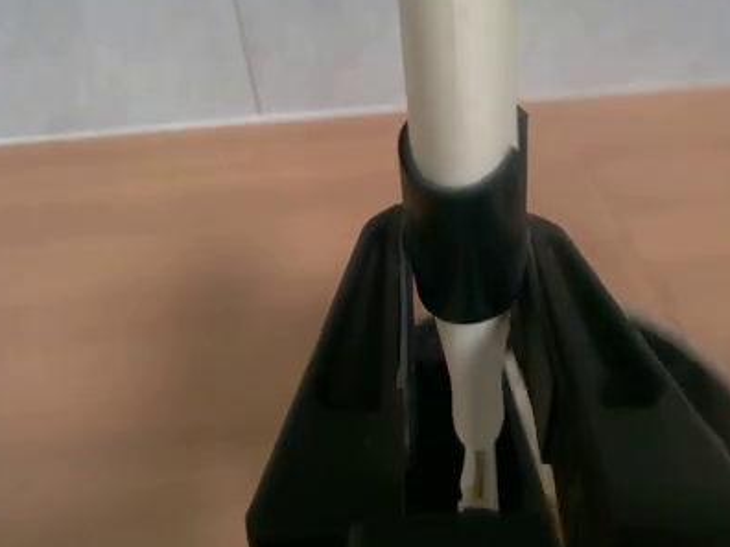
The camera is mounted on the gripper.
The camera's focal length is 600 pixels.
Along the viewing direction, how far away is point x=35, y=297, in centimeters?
approximately 46.6 centimeters
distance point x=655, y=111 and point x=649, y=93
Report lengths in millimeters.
approximately 39 millimeters
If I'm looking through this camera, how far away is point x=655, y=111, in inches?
approximately 24.3 inches
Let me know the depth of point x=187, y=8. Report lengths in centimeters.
approximately 55.7 centimeters
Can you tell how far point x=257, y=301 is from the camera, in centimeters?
approximately 46.1 centimeters
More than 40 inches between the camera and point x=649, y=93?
no
